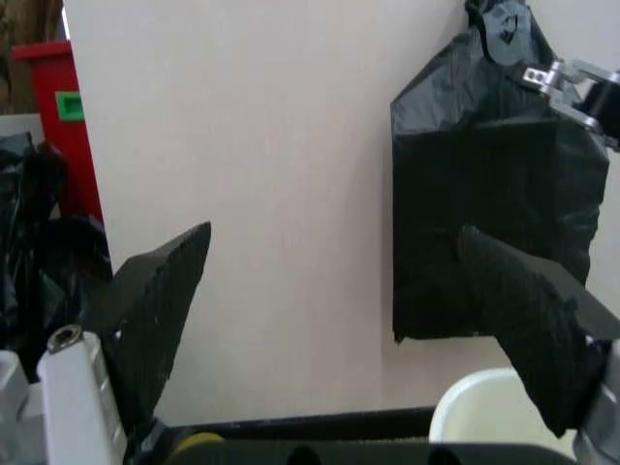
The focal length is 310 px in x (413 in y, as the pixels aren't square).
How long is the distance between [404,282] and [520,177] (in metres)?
0.191

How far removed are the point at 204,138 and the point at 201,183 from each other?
0.180ft

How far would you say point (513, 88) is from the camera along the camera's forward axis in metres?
0.414

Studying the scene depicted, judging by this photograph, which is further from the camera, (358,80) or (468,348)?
(468,348)

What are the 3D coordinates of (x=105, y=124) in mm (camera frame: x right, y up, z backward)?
(-311, 126, -475)

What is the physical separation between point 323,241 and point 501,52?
32.0 cm

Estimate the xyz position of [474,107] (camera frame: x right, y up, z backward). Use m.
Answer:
(0.220, 0.127, -0.417)

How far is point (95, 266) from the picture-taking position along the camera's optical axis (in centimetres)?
54.4

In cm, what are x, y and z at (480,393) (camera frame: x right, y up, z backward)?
(20.7, -14.4, -37.8)

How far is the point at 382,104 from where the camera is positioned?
48.7 centimetres

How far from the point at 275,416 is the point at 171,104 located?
1.528 feet

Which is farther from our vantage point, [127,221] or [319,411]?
[319,411]

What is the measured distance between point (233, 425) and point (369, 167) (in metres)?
0.456

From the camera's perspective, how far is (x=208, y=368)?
1.923ft

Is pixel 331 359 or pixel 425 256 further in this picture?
pixel 331 359

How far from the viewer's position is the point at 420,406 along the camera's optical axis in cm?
63.7

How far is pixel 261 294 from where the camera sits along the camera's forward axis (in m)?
0.553

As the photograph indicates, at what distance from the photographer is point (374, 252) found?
543mm

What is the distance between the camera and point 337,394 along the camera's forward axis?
0.615 meters

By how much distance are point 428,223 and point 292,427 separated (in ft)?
1.335

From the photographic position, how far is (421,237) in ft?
1.508
